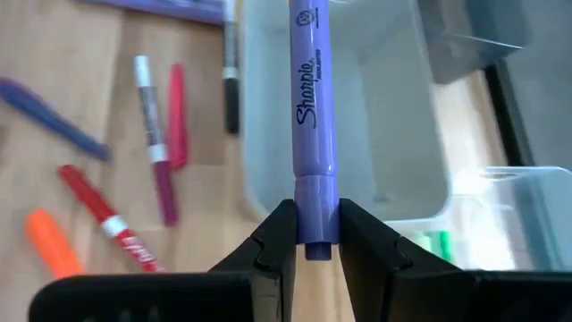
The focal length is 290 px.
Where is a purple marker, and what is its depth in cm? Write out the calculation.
Position in the image: (312, 106)
Opposite edges: (292, 130), (335, 129)
Size in pixels = sqrt((335 - 292)**2 + (130 - 129)**2) = 43 px
Physical size ~ 1.6 cm
Distance = focal length * physical size / size in pixels = 290 * 1.6 / 43 = 10.8 cm
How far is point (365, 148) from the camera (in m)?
0.267
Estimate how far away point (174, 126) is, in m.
0.219
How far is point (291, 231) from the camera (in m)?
0.081
